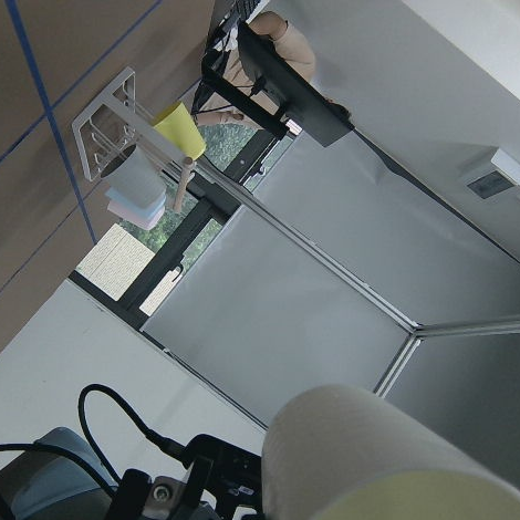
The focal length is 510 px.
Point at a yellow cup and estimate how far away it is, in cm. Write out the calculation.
Pixel: (173, 122)
Opposite edges: (163, 111), (203, 151)
Span in pixels = √((203 − 163)² + (151 − 111)²) = 57 px
True span ≈ 8.7 cm
Distance from the camera = focal length × true span / span in pixels = 510 × 8.7 / 57 = 77.8 cm
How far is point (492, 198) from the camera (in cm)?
276.8
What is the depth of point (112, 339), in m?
2.427
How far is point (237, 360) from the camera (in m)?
2.753
